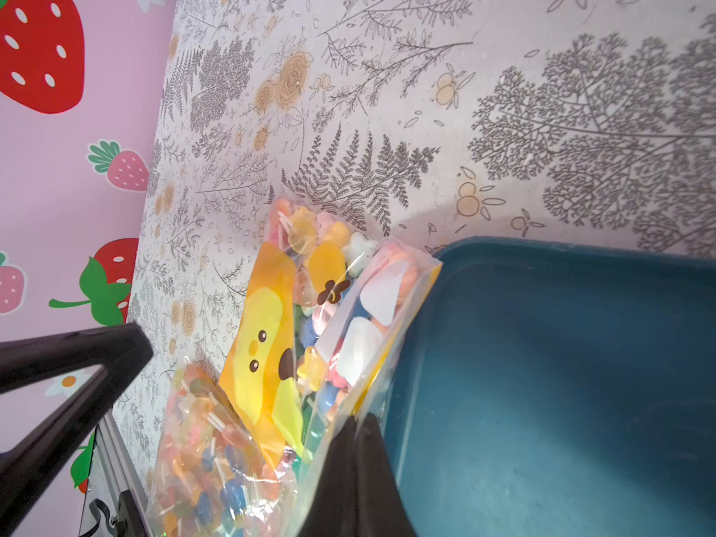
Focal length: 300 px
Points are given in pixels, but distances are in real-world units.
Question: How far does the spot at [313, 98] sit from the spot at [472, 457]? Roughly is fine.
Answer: Measured point to point, the spot at [472, 457] and the spot at [313, 98] are 24cm apart.

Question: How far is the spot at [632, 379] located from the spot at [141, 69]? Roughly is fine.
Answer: From the spot at [632, 379] to the spot at [141, 69] it is 72cm.

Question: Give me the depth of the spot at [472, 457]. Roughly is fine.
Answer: The depth of the spot at [472, 457] is 13cm.

